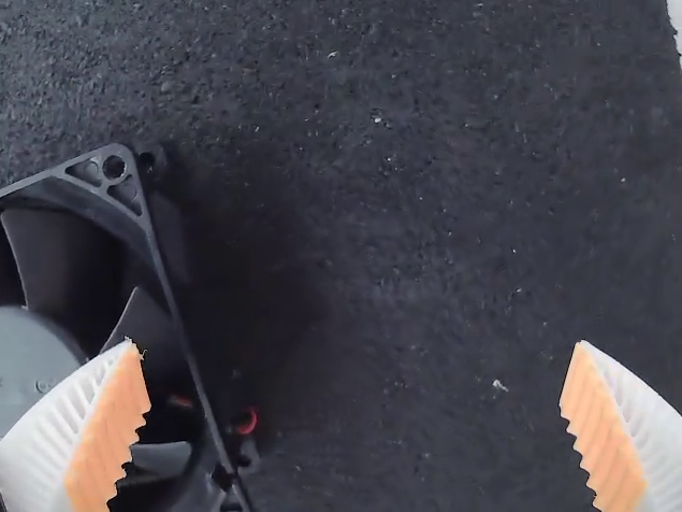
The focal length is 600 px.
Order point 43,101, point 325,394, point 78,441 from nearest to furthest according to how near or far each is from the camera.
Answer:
point 78,441, point 43,101, point 325,394

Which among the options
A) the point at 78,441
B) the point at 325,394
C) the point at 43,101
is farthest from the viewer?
the point at 325,394

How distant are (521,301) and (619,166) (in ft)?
0.155

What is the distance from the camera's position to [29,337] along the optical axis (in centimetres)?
11.1

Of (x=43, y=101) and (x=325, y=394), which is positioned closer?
(x=43, y=101)

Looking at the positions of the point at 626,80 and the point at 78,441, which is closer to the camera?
the point at 78,441

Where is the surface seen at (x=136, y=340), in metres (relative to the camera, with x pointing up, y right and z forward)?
(-0.018, -0.043, 0.118)

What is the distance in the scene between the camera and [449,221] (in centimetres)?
14.5

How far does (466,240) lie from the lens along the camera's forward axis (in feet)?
0.481

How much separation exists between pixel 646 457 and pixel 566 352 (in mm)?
70

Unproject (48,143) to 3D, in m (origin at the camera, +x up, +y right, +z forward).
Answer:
(0.029, -0.075, 0.132)

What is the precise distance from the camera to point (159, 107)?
13.3 cm

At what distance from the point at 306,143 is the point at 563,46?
73mm

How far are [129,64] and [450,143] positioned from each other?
82mm

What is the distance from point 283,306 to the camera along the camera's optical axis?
0.146m

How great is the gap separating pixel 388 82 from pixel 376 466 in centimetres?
10.4

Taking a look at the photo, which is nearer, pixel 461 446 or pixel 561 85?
pixel 561 85

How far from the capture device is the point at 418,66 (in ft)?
0.446

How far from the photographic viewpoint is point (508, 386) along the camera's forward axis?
0.157 meters

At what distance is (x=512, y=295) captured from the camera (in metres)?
0.151

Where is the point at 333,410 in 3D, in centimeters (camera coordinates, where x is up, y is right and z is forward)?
(-4.1, -0.2, 15.4)

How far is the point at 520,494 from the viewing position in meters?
0.167
